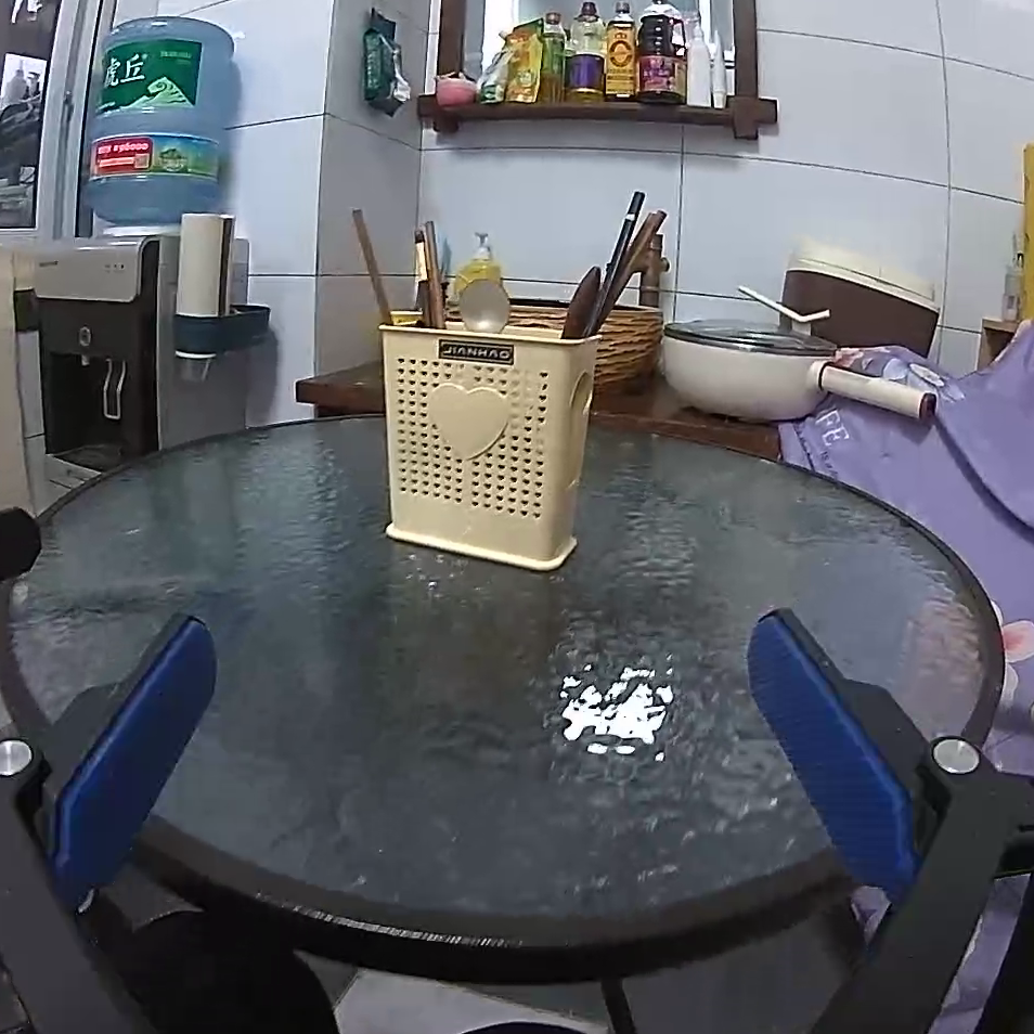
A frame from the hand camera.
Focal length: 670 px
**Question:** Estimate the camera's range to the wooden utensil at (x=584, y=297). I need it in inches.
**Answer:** 16.1in.

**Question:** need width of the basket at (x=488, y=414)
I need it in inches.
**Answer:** 5.5in.

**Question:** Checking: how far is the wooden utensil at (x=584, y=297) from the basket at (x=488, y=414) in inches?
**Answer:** 3.9in.

